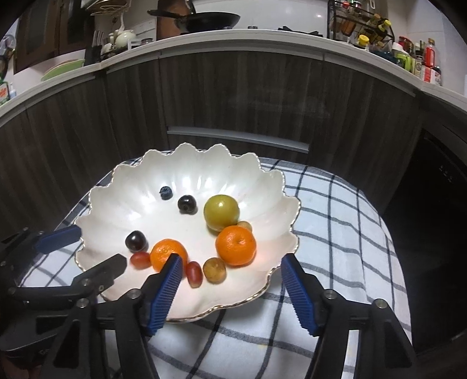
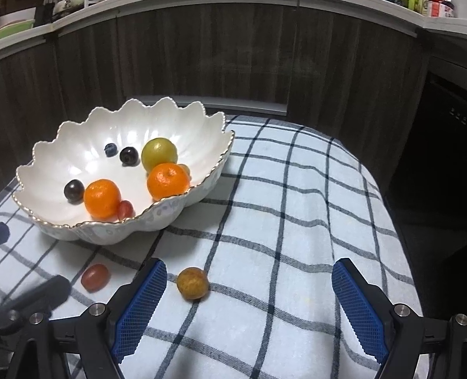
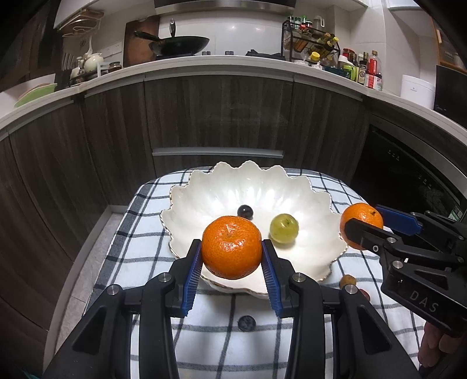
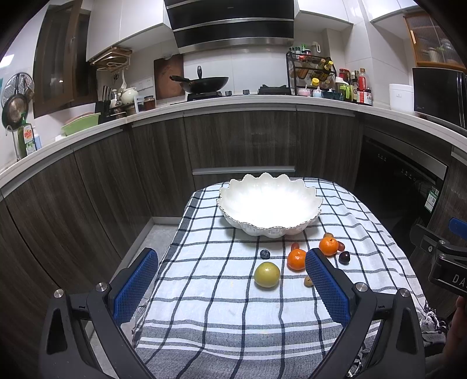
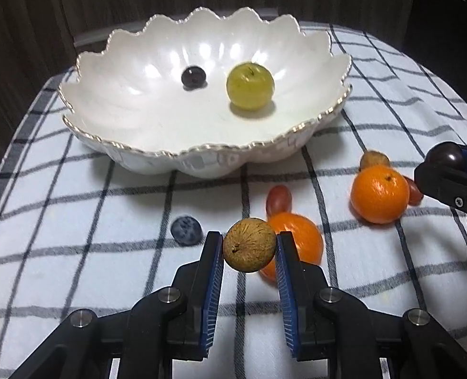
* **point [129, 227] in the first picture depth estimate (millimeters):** 252
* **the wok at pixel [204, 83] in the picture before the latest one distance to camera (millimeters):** 932
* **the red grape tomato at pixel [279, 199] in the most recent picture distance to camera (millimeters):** 214
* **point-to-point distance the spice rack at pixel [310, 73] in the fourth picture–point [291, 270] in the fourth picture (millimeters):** 1340
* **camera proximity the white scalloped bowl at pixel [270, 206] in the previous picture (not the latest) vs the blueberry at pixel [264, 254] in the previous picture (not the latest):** blueberry
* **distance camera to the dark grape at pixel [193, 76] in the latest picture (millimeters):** 313
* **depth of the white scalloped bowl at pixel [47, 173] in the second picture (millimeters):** 260
